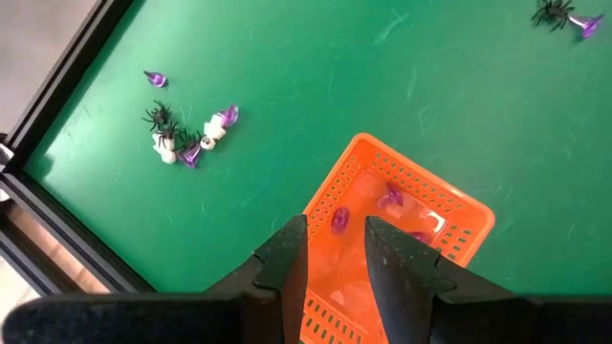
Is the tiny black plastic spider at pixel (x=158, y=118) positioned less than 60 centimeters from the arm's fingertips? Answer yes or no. Yes.
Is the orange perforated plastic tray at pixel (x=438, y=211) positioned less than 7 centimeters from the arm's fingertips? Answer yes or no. No.
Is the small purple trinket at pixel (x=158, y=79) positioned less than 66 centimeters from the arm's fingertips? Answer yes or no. Yes.
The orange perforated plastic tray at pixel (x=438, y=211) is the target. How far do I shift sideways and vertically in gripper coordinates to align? 9.8 centimeters right; 6.2 centimeters down.
